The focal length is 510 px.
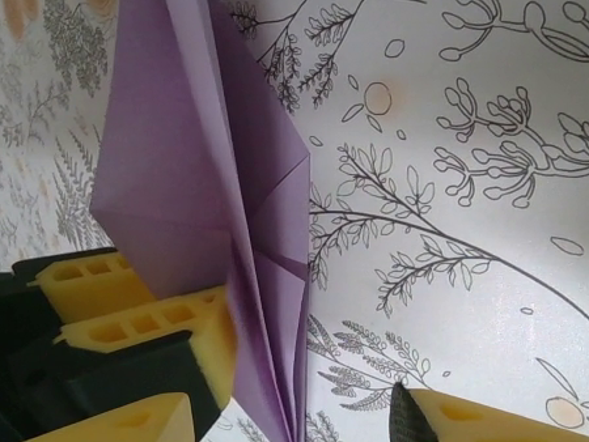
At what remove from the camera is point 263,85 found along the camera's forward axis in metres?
0.169

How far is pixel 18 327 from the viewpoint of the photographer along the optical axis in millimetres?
169

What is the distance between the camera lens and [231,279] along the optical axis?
0.182 metres

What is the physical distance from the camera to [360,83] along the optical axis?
0.458 feet

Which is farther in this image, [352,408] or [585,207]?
[352,408]

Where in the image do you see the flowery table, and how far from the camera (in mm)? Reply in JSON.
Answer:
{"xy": [521, 169], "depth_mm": 113}

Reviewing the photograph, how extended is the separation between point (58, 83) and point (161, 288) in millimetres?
198

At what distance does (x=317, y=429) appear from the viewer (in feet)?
0.659

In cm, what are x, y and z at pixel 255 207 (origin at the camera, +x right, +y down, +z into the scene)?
(-1.4, -0.5, 18.5)

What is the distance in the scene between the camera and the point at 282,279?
7.21 inches

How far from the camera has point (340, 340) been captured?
175mm

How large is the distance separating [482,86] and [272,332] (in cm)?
11.5

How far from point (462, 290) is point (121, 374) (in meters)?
0.094

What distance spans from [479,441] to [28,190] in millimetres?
451

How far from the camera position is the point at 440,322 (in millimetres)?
141

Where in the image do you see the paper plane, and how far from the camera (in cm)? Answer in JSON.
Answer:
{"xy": [193, 169], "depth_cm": 17.0}

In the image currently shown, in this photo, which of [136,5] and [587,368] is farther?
[136,5]

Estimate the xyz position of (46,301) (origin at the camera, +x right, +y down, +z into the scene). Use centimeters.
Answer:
(-8.4, 2.7, 17.2)

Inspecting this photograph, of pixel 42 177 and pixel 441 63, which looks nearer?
pixel 441 63
